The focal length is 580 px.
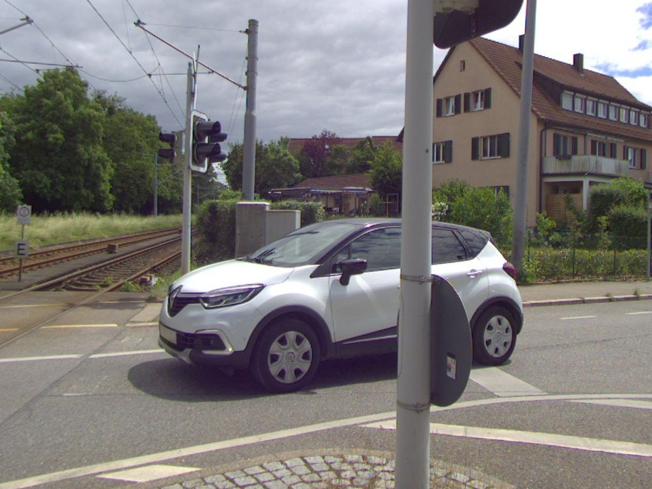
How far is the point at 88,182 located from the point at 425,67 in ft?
240

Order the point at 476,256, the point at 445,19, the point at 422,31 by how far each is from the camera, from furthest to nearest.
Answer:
the point at 476,256 > the point at 445,19 > the point at 422,31

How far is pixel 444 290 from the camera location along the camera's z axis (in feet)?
20.3

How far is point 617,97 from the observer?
124 feet

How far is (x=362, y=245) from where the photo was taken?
19.8ft

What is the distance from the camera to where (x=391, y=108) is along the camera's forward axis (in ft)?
8.65

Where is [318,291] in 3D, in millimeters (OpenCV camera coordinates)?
(-76, 418, 5516)

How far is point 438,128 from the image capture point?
1451 inches

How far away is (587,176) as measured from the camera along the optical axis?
34010 mm

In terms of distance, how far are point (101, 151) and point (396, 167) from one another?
7296 centimetres

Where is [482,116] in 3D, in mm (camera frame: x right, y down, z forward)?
(9166, -7243, 34215)

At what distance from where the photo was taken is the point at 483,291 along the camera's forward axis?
649 centimetres

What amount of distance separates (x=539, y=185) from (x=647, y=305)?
21.9 meters

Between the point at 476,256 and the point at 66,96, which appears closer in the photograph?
the point at 476,256

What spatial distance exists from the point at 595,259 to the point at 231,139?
150 ft

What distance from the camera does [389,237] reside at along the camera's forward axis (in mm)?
2696

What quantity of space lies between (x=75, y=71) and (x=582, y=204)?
61.4 m

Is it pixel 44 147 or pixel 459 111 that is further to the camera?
pixel 44 147

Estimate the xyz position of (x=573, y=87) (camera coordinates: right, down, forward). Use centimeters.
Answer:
(1473, -904, 3488)

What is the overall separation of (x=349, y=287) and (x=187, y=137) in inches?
216

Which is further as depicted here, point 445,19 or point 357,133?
point 357,133

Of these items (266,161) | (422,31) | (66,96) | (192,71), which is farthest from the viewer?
(66,96)

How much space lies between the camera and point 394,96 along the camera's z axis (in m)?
2.69
